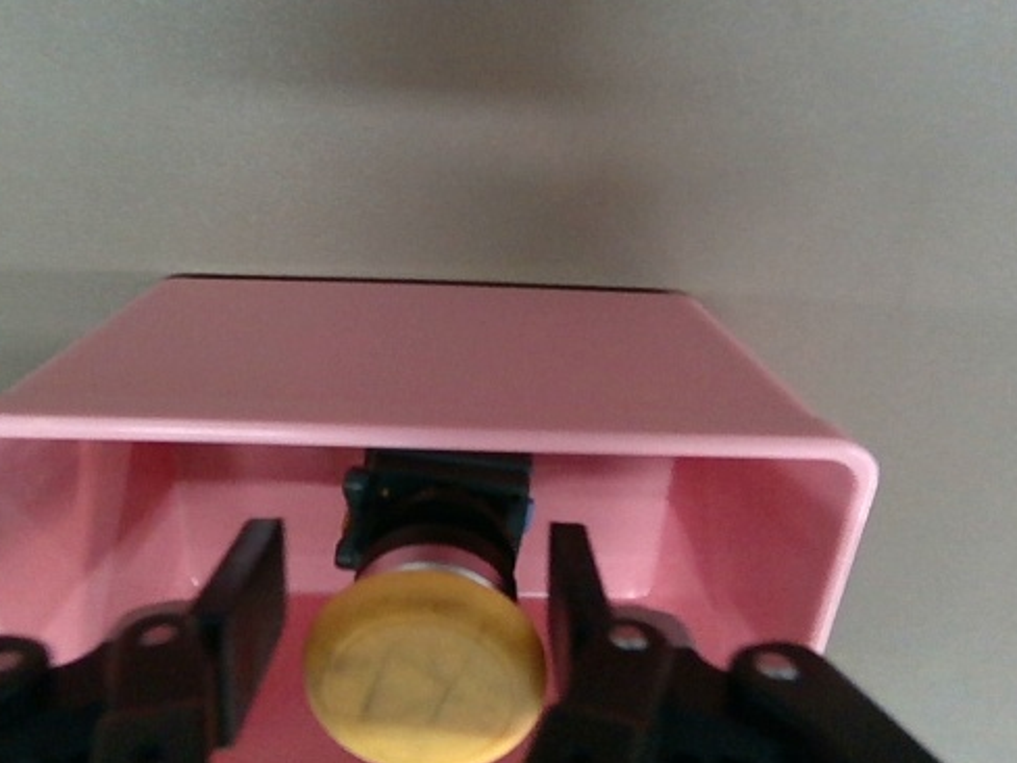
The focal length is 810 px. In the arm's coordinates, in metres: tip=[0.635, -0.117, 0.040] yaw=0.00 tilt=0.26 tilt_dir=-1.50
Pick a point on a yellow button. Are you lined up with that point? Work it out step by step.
Yellow button: at (424, 657)
Spot straight below the gripper: (421, 567)
Error right in the picture ≈ 0.002 m
Error up in the picture ≈ 0.014 m (measured parallel to the ground, though from here the point appears below the landing spot)
Picture right, in the arm's axes = (cos(yaw), sin(yaw)) = (cos(0.00), sin(0.00)) = (1.000, 0.000)
Picture up, in the arm's axes = (-sin(yaw), cos(yaw)) = (0.000, 1.000)
Move = error right · picture right + error up · picture up = 0.002 · (1.000, 0.000) + 0.014 · (0.000, 1.000) = (0.002, 0.014) m
Target = tip + move = (0.635, -0.117) + (0.002, 0.014) = (0.637, -0.103) m
Length of the move = √(0.002² + 0.014²) = 0.014 m
Lined up (within 0.02 m)? 0.014 < 0.02, so yes
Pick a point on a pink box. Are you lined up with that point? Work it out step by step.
Pink box: at (430, 365)
Spot straight below the gripper: (421, 567)
Error right in the picture ≈ 0.003 m
Error up in the picture ≈ 0.047 m
Picture right, in the arm's axes = (cos(yaw), sin(yaw)) = (cos(0.00), sin(0.00)) = (1.000, 0.000)
Picture up, in the arm's axes = (-sin(yaw), cos(yaw)) = (0.000, 1.000)
Move = error right · picture right + error up · picture up = 0.003 · (1.000, 0.000) + 0.047 · (0.000, 1.000) = (0.003, 0.047) m
Target = tip + move = (0.635, -0.117) + (0.003, 0.047) = (0.638, -0.070) m
Length of the move = √(0.003² + 0.047²) = 0.047 m
Lined up (within 0.02 m)? 0.047 ≥ 0.02, so no
